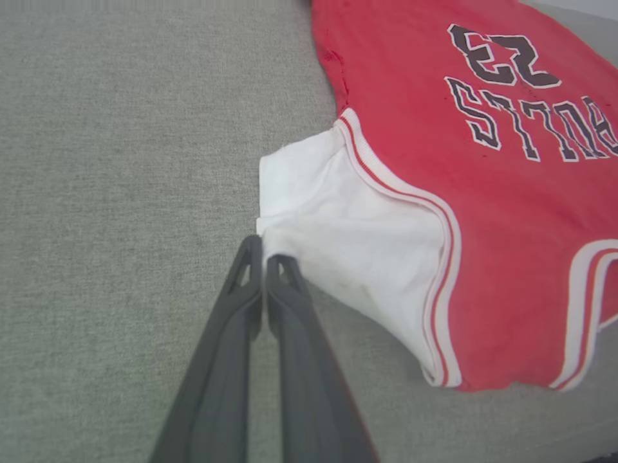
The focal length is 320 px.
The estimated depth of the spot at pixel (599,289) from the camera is 184 mm.
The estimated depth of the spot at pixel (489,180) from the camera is 208 mm.
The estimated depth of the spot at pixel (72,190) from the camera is 146 mm.
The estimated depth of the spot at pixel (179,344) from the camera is 132 mm.
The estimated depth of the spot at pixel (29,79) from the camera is 170 mm.
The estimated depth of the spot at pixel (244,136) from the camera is 183 mm.
